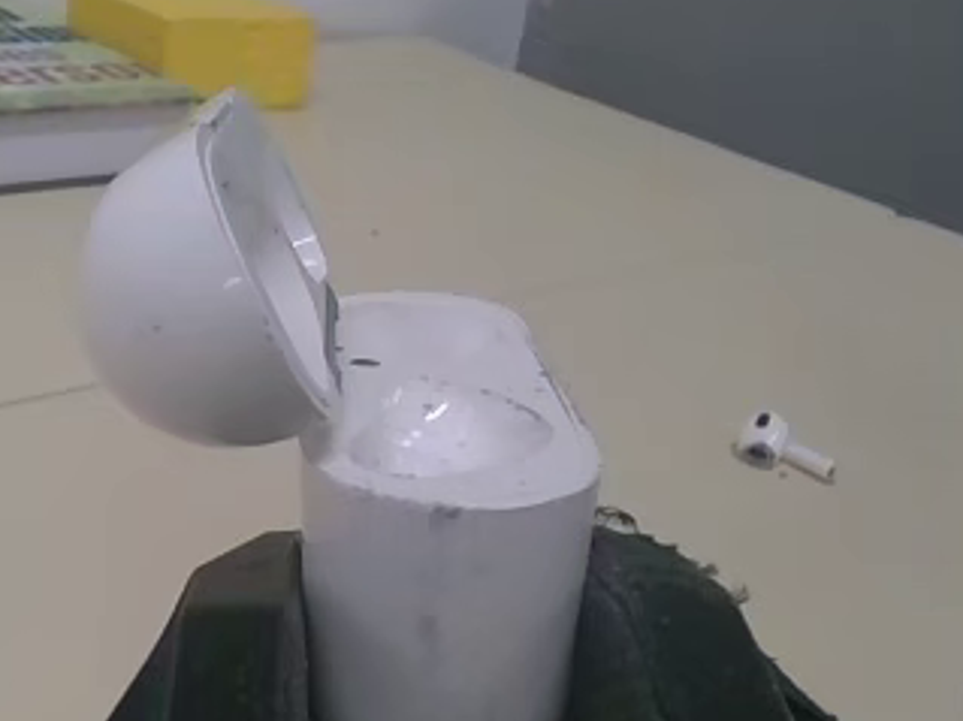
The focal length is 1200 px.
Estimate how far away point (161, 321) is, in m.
0.074
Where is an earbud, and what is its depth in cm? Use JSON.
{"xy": [765, 441], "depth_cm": 36.1}
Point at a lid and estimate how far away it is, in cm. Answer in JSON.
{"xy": [206, 297], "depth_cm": 7.3}
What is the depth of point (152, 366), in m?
0.076
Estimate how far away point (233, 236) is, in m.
0.073
